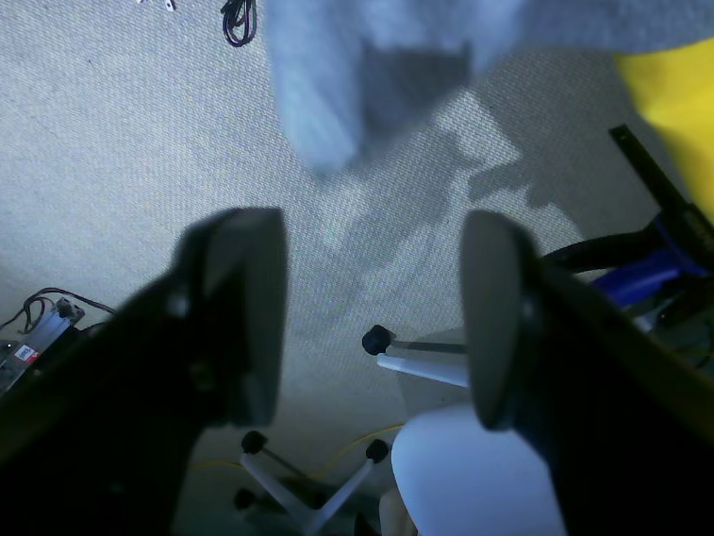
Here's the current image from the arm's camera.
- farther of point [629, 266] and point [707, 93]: Point [629, 266].
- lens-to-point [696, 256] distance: 27.7 cm.
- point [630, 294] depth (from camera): 30.0 cm.
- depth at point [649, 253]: 31.0 cm.
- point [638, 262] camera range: 31.1 cm.
